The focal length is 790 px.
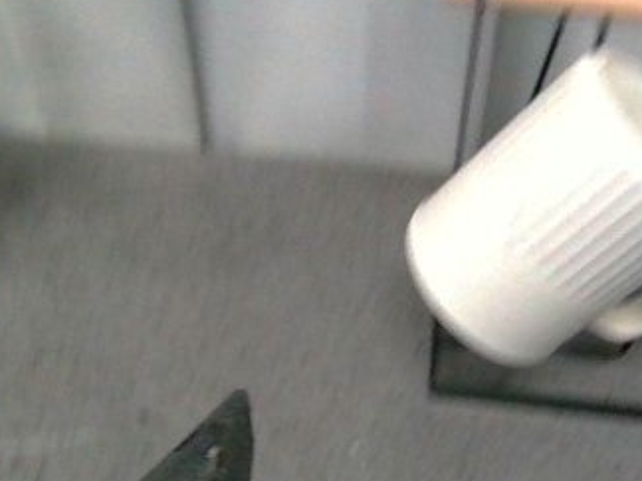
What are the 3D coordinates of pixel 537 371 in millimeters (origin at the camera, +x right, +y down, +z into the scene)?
(101, 61, 361)

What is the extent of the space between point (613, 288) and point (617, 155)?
5.4 cm

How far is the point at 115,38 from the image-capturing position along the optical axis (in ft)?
1.418

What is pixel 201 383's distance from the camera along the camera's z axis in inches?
14.53

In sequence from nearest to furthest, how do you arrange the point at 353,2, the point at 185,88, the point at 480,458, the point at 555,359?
the point at 480,458 < the point at 555,359 < the point at 353,2 < the point at 185,88

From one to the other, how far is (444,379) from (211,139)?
22.3cm

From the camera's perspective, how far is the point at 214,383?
14.52 inches

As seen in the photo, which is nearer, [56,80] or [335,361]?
[335,361]

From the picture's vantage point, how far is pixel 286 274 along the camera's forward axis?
0.414 meters

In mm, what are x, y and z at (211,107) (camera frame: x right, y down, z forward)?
(-65, -80, 480)

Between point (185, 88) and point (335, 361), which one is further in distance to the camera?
point (185, 88)

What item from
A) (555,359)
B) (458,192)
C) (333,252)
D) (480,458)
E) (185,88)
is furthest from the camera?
(185,88)

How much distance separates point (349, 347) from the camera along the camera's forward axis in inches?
14.97

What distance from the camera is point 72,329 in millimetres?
393

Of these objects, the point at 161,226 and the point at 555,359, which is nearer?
the point at 555,359

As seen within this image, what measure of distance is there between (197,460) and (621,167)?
191 millimetres

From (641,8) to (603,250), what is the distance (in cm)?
8.8

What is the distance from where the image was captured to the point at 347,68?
427mm

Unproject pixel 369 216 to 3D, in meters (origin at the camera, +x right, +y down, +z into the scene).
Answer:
(0.028, -0.013, 0.441)

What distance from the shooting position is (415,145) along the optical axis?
0.454 meters

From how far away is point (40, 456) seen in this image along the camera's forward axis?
0.346 metres

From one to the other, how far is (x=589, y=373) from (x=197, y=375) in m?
0.182

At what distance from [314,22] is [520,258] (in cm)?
20.2
